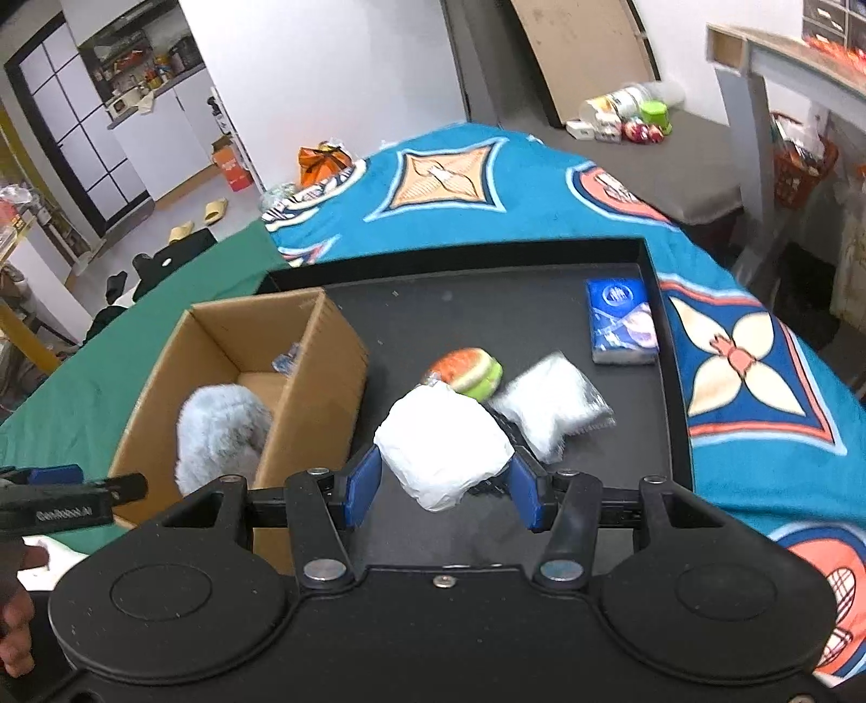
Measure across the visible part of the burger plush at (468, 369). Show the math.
Actual size ≈ 4.9 cm
Edges: (443, 355), (498, 387)
Size in pixels = √((498 - 443)² + (387 - 355)²) = 64 px
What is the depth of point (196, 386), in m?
0.318
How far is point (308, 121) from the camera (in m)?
1.292
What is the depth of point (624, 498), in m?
0.084
